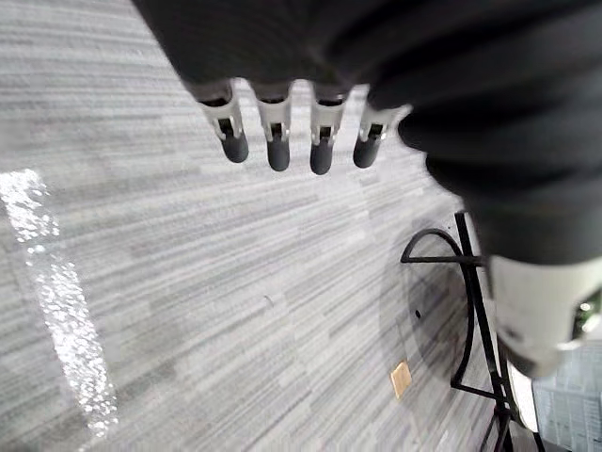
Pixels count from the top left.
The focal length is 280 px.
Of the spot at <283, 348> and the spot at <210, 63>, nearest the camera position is the spot at <210, 63>.
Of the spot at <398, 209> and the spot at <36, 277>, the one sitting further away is the spot at <398, 209>.
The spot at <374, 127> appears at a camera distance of 12 centimeters.
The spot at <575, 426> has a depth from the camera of 76 centimeters.
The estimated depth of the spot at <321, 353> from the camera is 71 centimeters.
